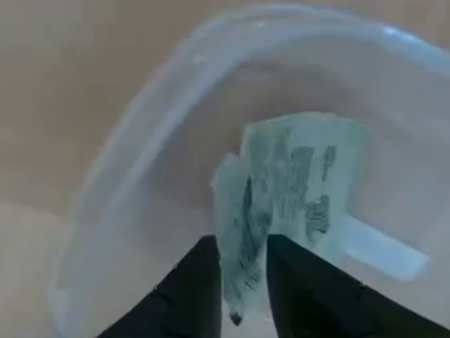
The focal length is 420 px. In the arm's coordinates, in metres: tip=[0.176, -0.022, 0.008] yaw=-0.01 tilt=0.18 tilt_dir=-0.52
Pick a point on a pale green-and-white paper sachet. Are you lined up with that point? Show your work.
Pale green-and-white paper sachet: pixel (293, 184)
Spot straight below the gripper: (239, 247)
Offset right in the picture ≈ 0.015 m
Offset up in the picture ≈ 0.015 m
Picture right, in the arm's axes = (cos(yaw), sin(yaw)) = (cos(-0.01), sin(-0.01)) = (1.000, -0.010)
Picture up, in the arm's axes = (-sin(yaw), cos(yaw)) = (0.010, 1.000)
Move = offset right · picture right + offset up · picture up = 0.015 · (1.000, -0.010) + 0.015 · (0.010, 1.000) = (0.015, 0.015) m
New position = tip + move = (0.176, -0.022) + (0.015, 0.015) = (0.191, -0.007) m
Distance to move = √(0.015² + 0.015²) = 0.021 m
Lined up (within 0.02 m)? 0.021 ≥ 0.02, so no
